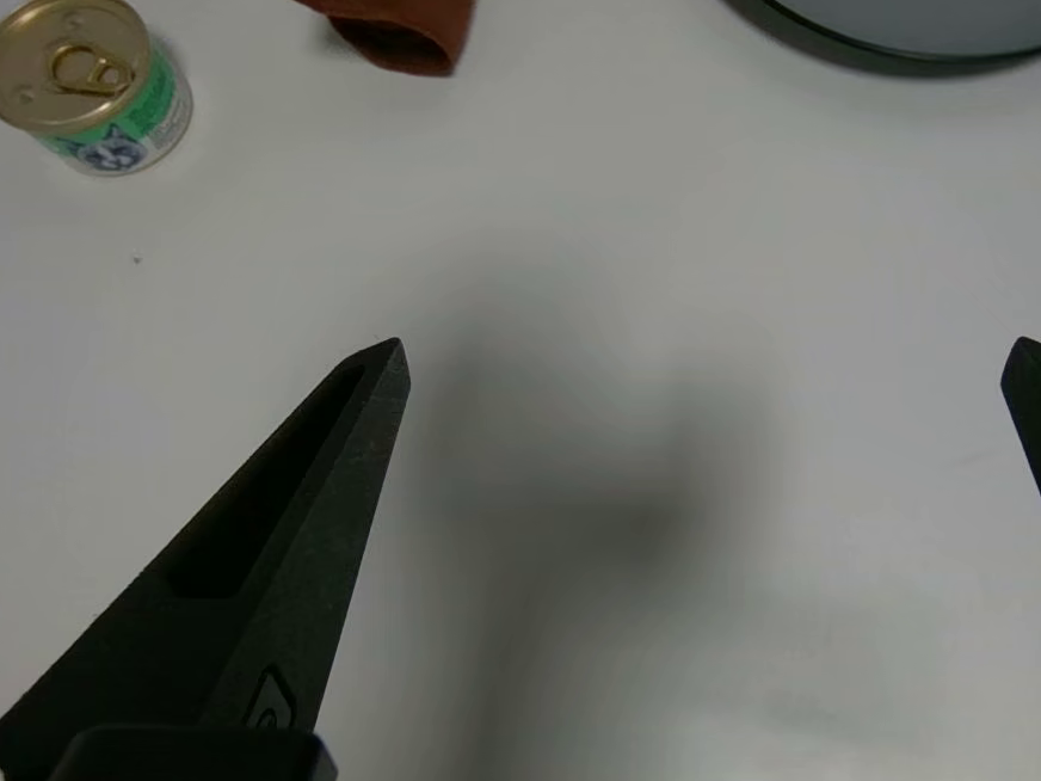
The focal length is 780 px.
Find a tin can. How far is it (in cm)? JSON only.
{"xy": [81, 82], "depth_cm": 29.9}
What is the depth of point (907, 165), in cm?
33.0
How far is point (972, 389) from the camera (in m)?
0.299
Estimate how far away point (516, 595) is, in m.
0.270
